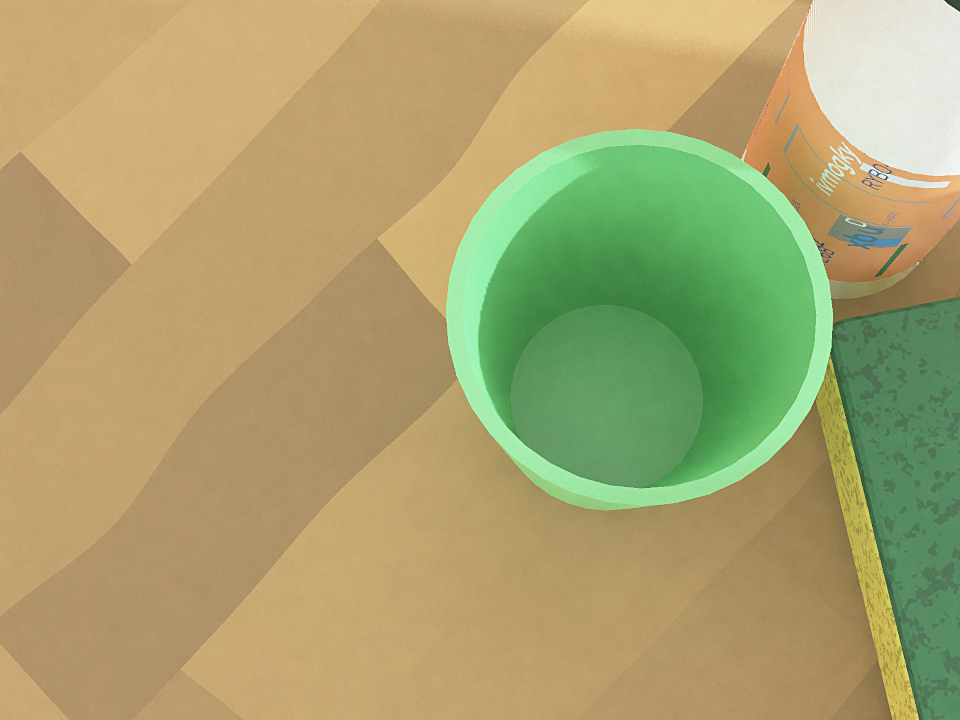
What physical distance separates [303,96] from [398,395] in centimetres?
7.3

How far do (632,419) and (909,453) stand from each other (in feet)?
0.20

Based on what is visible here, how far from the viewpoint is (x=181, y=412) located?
1.352 feet

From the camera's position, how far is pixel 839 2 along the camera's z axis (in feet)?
1.04

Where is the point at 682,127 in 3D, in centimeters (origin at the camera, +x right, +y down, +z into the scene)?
(4.6, -5.3, 42.7)

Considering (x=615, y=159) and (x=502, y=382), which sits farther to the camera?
(x=502, y=382)

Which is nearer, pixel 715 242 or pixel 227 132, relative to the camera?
pixel 715 242

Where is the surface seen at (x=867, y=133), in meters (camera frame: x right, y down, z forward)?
(0.068, -0.039, 0.325)

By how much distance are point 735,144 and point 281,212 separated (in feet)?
0.34

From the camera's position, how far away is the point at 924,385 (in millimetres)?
384

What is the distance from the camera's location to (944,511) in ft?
1.24

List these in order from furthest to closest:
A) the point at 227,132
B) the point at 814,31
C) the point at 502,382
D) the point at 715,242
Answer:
1. the point at 227,132
2. the point at 502,382
3. the point at 715,242
4. the point at 814,31

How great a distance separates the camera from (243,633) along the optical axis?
0.40 meters

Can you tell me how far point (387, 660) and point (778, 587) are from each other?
8.6 cm

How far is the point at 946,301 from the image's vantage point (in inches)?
15.28

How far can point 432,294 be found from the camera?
0.42m

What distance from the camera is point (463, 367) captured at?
0.33m
